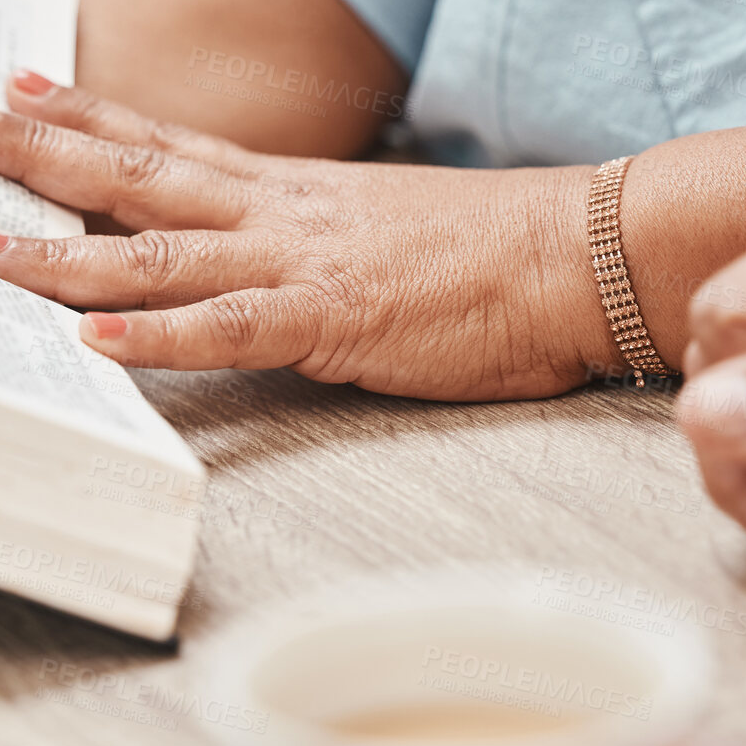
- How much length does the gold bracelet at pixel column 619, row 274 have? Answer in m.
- 0.058 meters.
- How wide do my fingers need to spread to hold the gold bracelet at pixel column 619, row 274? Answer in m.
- 0.009 meters.
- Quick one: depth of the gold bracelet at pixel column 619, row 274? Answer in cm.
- 46.9 centimeters.
